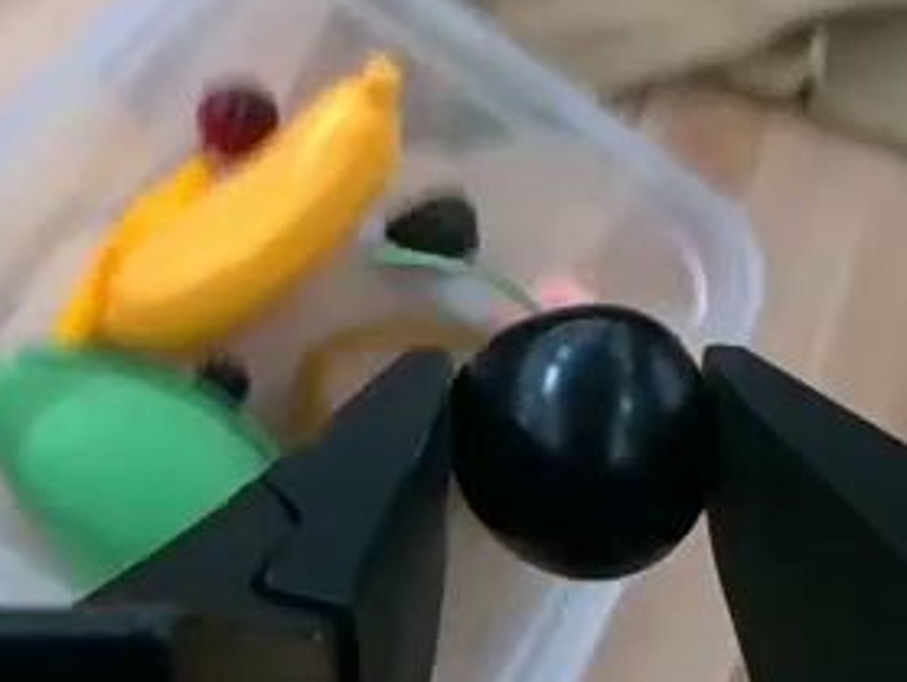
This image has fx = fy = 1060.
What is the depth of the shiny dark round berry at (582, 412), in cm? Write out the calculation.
Physical span ≈ 2.5 cm
Endpoints: (582, 305), (582, 579)
Span in the image = 579 - 305 = 274 px
Distance = focal length * physical span / span in the image = 1060 * 2.5 / 274 = 9.7 cm
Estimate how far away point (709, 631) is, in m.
0.300
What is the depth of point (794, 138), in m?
0.374
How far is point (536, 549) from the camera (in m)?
0.098
